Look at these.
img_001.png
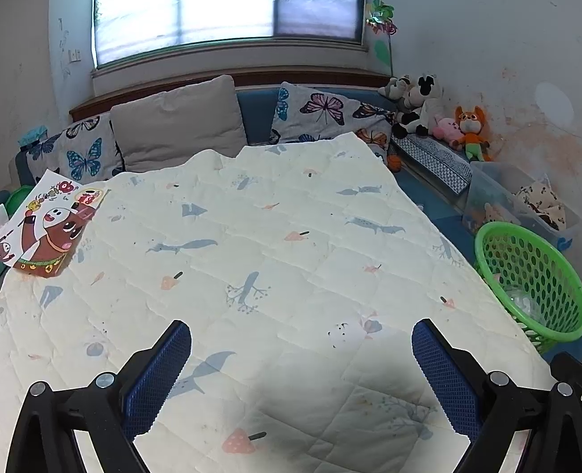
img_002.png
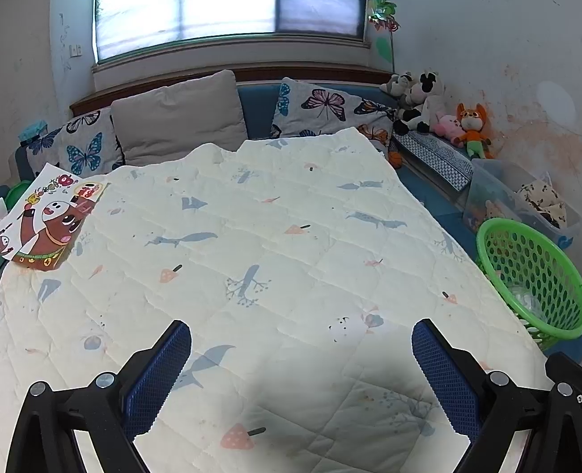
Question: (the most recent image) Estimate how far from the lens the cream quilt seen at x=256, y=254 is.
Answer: 13.5 inches

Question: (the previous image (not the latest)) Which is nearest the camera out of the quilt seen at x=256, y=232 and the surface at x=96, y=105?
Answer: The quilt seen at x=256, y=232

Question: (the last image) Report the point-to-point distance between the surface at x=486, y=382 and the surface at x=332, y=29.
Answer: 89.8 inches

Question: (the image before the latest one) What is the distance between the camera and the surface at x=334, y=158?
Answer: 23.0 inches

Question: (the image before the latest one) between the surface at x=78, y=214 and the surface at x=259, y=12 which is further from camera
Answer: The surface at x=259, y=12

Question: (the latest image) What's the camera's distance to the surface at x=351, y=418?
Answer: 7.4 inches

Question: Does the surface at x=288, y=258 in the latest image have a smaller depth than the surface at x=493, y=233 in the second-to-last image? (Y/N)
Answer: Y

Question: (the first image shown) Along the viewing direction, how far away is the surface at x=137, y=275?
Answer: 12.7 inches

